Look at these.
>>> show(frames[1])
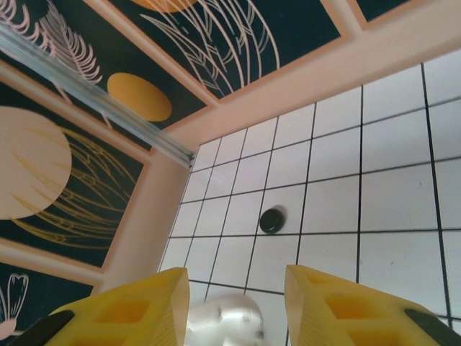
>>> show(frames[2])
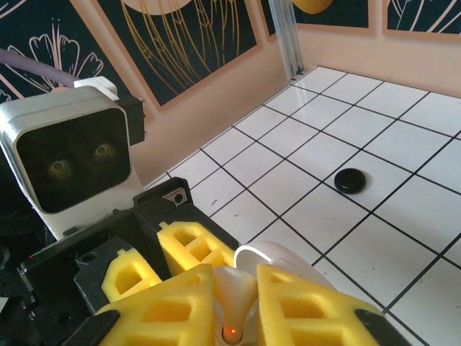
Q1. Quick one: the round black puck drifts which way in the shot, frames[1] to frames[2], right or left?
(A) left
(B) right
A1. B

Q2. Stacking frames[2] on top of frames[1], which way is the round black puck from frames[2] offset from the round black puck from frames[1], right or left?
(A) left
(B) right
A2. B

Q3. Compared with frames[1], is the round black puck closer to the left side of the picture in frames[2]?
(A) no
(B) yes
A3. A

